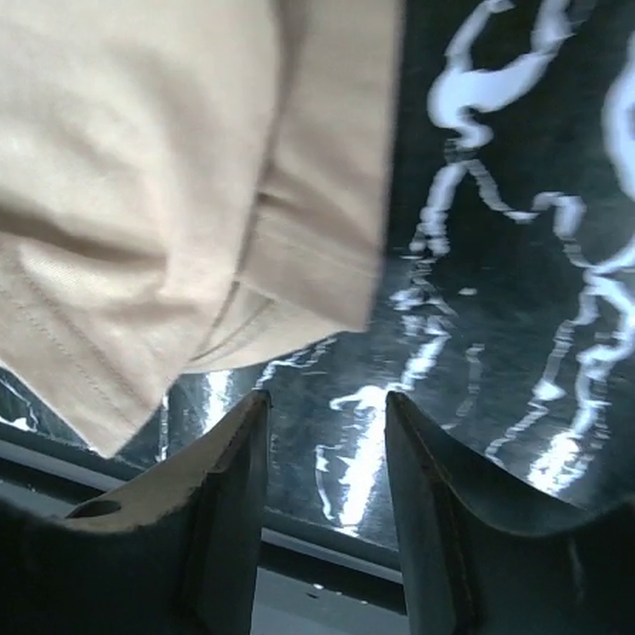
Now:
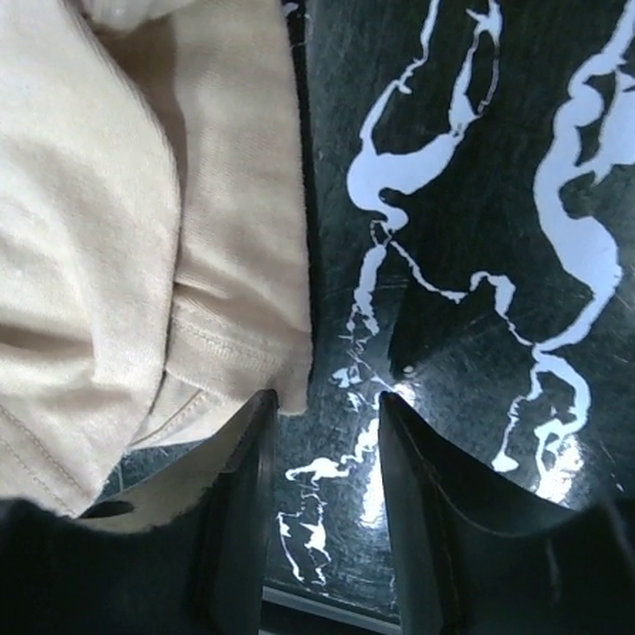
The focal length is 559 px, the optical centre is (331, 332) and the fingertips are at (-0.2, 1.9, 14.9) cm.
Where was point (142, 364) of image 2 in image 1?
[216, 273]
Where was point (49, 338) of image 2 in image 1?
[117, 251]
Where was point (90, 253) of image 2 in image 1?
[179, 158]
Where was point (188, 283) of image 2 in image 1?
[271, 192]
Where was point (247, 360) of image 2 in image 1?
[321, 271]
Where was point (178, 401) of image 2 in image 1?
[244, 314]
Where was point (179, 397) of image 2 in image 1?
[246, 310]
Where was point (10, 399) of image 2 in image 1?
[75, 311]
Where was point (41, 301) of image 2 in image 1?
[117, 211]
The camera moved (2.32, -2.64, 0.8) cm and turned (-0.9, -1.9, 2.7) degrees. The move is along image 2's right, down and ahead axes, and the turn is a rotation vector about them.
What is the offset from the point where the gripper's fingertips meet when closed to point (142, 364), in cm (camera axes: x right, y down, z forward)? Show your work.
Match in image 1: (216, 273)
Lens distortion: small
Corrected for the turn = (216, 273) rotated by (0.9, 1.9, -2.7) degrees = (232, 270)
Parallax in y = 270 − 364 = -94 px
Pixels from centre = 270 − 332 = -62 px
Depth = (focal length × move down − pixels from centre × move ahead) / parallax = (559 × (-2.64) − (-62) × 0.8) / (-94) = (-1475.76 − (-49.6)) / (-94) = -1426.16 / (-94) = 15.2 cm
Right of the camera = (x − centre x) × depth / focal length = (142 − 331) × 15.2 / 559 = -5.1 cm
Down from the camera = (y − centre y) × depth / focal length = (364 − 332) × 15.2 / 559 = 0.9 cm
From the fingertips = (right, down, depth) − fingertips = (-5.1, 0.9, 15.2) − (-0.2, 1.9, 14.9) = (-4.9, -1.0, 0.3) cm
Would closing now pinch that exact spot? maybe
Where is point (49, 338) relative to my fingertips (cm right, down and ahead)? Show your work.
Match in image 1: (117, 251)
Lens distortion: small
Corrected for the turn = (117, 251) rotated by (0.9, 1.9, -2.7) degrees = (134, 253)
Parallax in x = 134 − 49 = 85 px
Pixels from centre = 134 − 331 = -197 px
Depth = (focal length × move right − pixels from centre × move ahead) / parallax = (559 × 2.32 − (-197) × 0.8) / 85 = (1296.88 − (-157.6)) / 85 = 1454.48 / 85 = 17.1 cm
Right of the camera = (x − centre x) × depth / focal length = (49 − 331) × 17.1 / 559 = -8.6 cm
Down from the camera = (y − centre y) × depth / focal length = (338 − 332) × 17.1 / 559 = 0.2 cm
From the fingertips = (right, down, depth) − fingertips = (-8.6, 0.2, 17.1) − (-0.2, 1.9, 14.9) = (-8.4, -1.7, 2.2) cm
Would closing now pinch that exact spot? no
